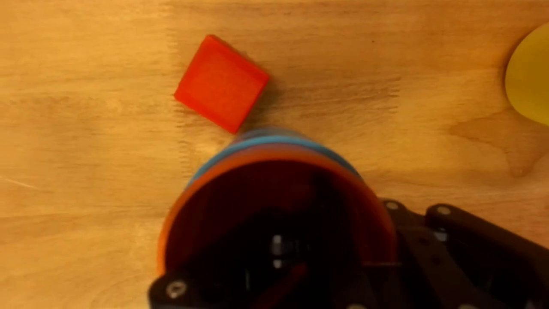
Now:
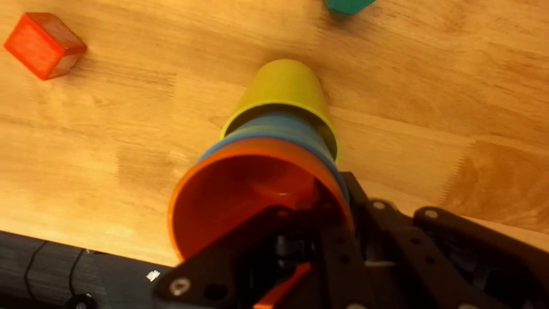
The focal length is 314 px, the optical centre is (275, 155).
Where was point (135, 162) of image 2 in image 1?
hidden
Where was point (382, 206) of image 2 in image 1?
on the gripper
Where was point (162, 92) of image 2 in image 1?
[380, 110]
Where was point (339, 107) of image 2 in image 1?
out of view
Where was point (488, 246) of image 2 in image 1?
on the gripper
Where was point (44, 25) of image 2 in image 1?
[232, 48]
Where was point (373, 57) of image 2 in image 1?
out of view
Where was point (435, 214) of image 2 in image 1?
on the gripper
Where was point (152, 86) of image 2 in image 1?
[365, 105]
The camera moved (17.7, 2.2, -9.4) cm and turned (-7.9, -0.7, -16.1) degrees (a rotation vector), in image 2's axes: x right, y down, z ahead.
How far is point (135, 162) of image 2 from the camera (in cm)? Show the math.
In image 1: hidden, so can't triangulate
Depth ≈ 31.4 cm
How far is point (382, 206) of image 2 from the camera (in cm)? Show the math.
In image 1: it moves with the camera, so can't triangulate
Depth ≈ 12.7 cm
